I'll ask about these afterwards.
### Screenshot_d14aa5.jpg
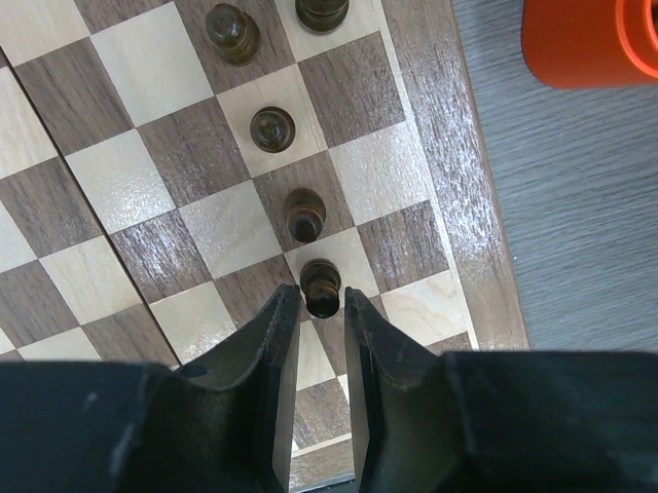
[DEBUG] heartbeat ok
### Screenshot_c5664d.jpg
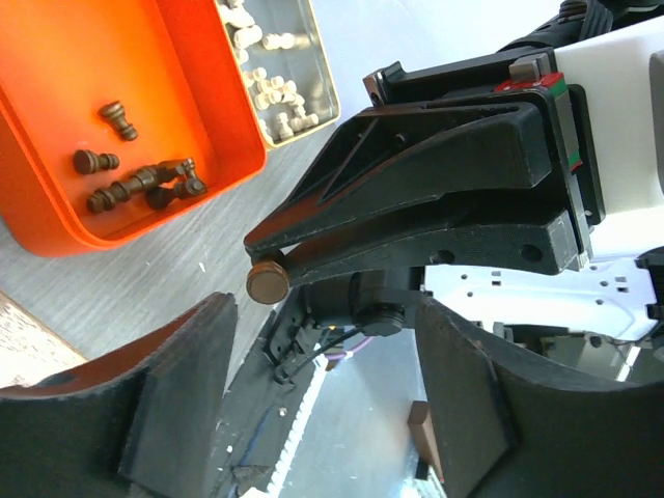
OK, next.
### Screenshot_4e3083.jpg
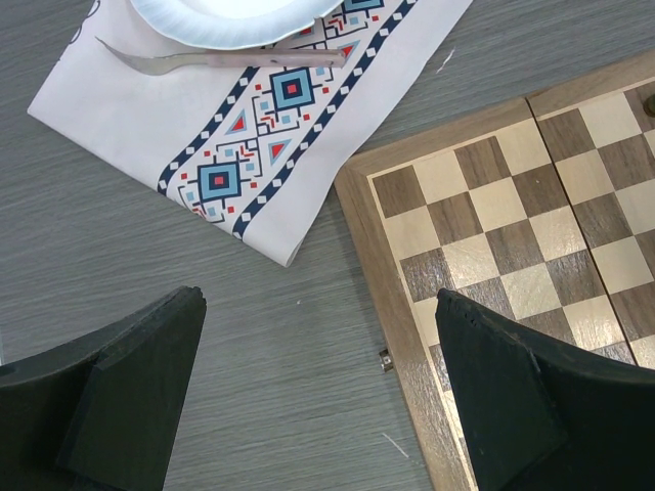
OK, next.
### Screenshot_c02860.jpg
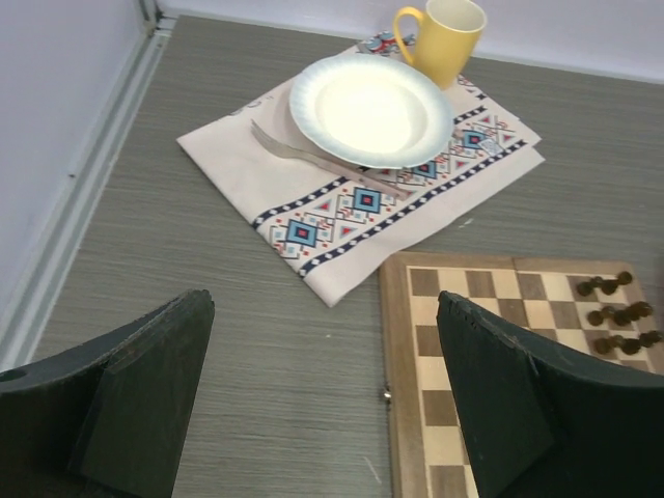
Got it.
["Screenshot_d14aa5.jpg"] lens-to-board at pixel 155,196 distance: 0.146m.
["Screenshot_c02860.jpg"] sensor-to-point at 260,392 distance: 0.371m.
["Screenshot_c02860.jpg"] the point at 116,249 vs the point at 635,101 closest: The point at 116,249.
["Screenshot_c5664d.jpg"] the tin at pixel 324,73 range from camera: 0.509m.
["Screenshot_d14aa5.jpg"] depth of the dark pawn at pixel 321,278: 0.147m.
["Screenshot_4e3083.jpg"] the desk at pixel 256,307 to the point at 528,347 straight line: 0.246m.
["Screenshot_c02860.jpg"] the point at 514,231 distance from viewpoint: 0.491m.
